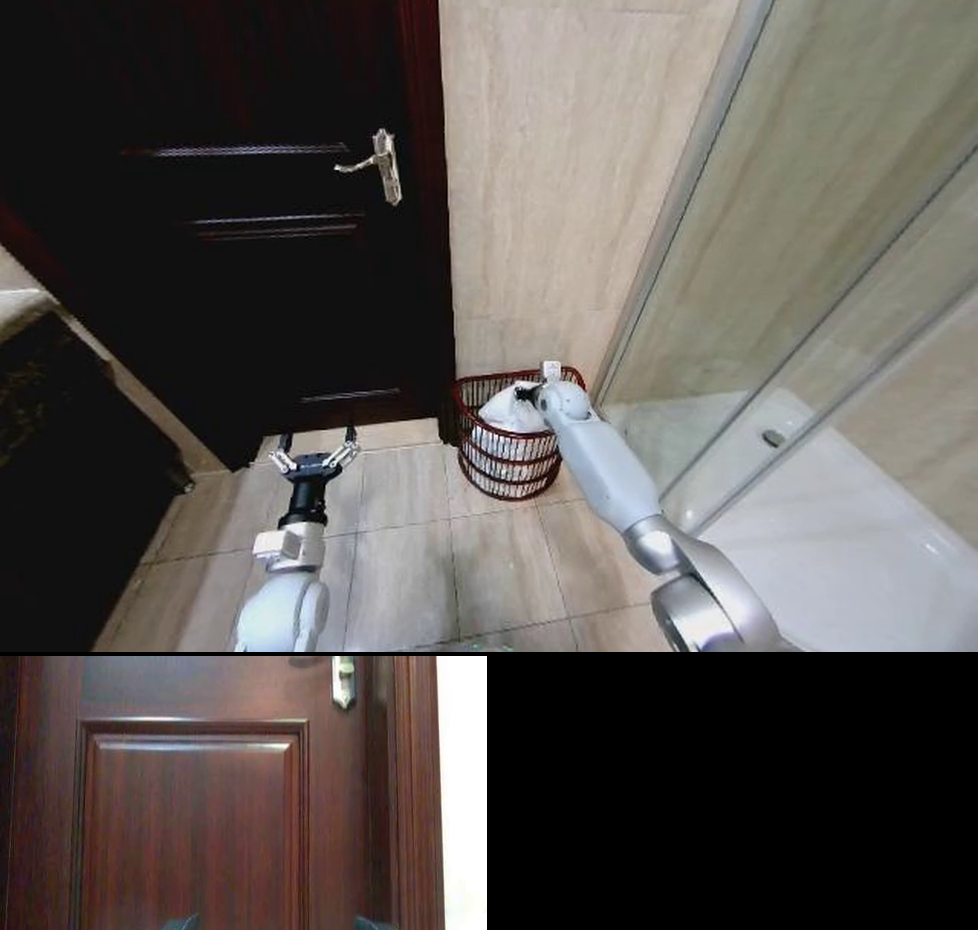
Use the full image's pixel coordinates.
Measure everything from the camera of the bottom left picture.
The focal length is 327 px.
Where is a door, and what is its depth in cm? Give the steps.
Position in the image: (187, 820)
Opposite edges: (13, 810), (367, 810)
Apparent size = 367 - 13 = 354 px
Physical size ≈ 67.3 cm
Distance = focal length · physical size / apparent size = 327 · 67.3 / 354 = 62.2 cm
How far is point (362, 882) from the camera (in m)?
0.615
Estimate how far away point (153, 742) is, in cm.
63.4
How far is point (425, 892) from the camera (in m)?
0.501
